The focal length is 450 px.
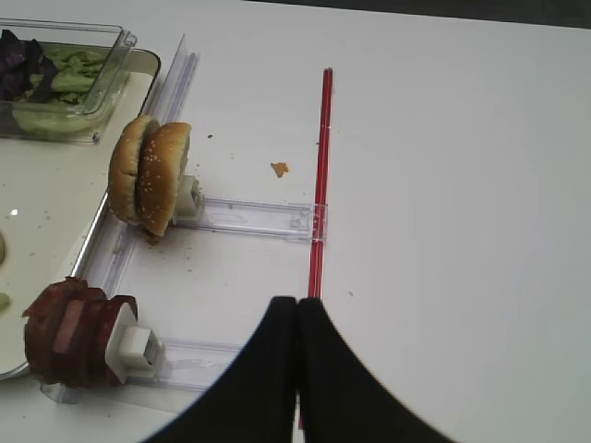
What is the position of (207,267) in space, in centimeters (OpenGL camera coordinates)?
(-7.6, -5.0, -37.9)

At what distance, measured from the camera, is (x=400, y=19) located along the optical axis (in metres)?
0.618

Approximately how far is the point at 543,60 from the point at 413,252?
35.5 centimetres

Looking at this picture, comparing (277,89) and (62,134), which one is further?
(277,89)

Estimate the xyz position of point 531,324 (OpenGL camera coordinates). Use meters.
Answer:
(0.185, -0.093, -0.361)

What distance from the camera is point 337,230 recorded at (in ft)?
1.334

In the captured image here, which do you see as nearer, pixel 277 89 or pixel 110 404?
pixel 110 404

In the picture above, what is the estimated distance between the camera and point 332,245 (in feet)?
1.303

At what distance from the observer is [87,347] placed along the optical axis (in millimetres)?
280

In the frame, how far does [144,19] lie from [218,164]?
0.274m

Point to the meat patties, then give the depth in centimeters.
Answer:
(68, 332), 27.8 centimeters

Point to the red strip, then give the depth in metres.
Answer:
(319,185), 0.437 metres

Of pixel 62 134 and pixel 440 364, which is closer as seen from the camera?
pixel 440 364

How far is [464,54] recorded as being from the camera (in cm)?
57.6

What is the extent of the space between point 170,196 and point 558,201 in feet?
1.179

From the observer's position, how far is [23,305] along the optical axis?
351 millimetres

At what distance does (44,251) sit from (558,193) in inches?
18.58

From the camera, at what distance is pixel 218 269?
1.238 ft

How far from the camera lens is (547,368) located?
341 millimetres
